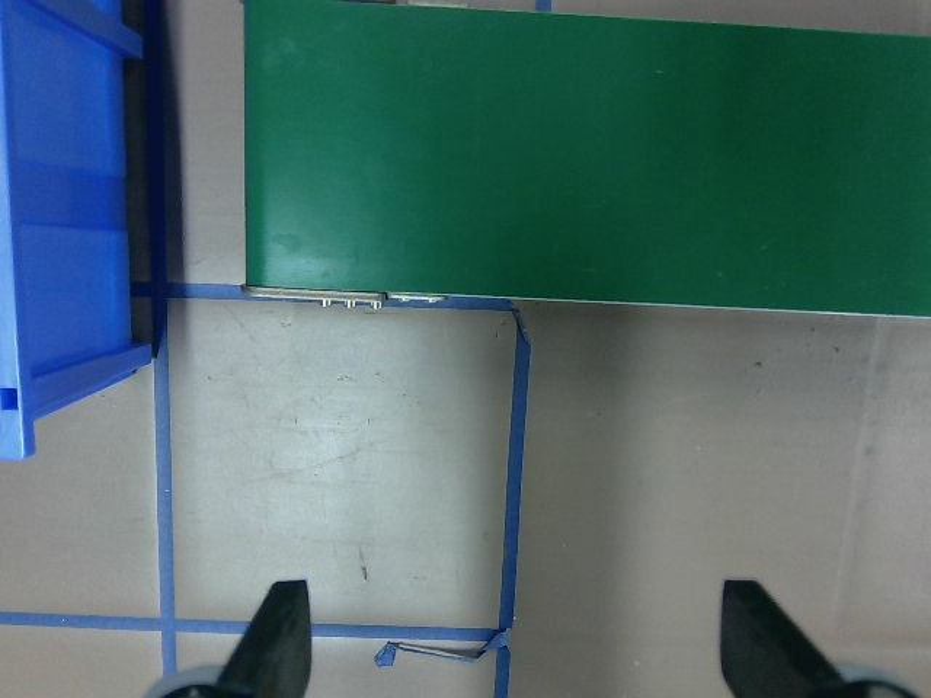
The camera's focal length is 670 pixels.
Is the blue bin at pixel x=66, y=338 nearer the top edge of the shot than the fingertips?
yes

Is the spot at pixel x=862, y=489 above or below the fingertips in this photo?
above

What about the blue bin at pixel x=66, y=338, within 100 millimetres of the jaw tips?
no

